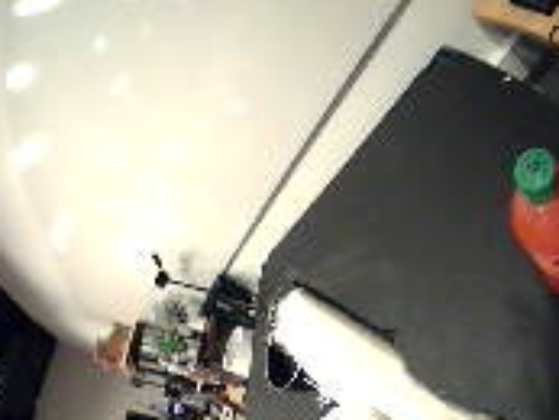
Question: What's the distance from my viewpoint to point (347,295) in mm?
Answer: 566 mm

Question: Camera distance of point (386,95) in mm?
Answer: 693 mm

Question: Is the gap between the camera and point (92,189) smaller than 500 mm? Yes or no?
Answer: no

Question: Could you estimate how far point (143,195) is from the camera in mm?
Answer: 1037 mm

